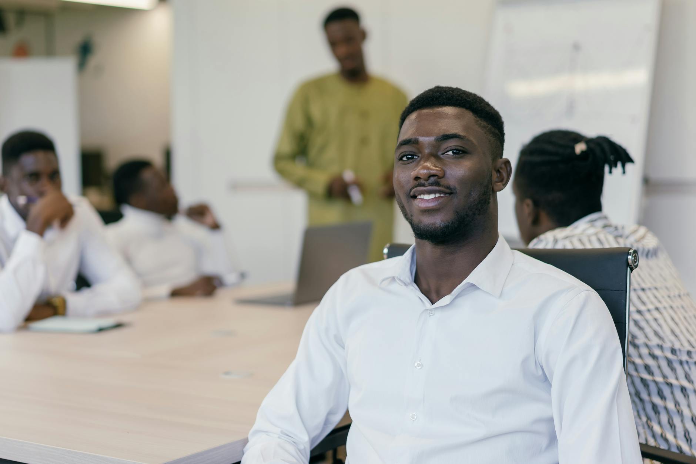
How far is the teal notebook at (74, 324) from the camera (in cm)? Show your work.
Edge pixels: (28, 323), (122, 325)
Real size ~ 28.4 cm
Apparent size = sqrt((122 - 28)**2 + (325 - 323)**2) = 94 px
Focal length ~ 730 px
Distance = focal length * real size / apparent size = 730 * 28.4 / 94 = 220.6 cm
